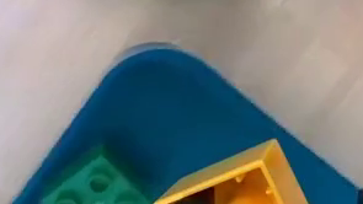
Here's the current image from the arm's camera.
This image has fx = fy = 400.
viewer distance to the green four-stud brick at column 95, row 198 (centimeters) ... 17
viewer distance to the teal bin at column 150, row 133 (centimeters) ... 18
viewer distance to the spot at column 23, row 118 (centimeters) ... 17
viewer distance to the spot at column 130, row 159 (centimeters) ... 19
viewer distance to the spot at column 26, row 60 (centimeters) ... 17
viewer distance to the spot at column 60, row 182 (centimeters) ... 17
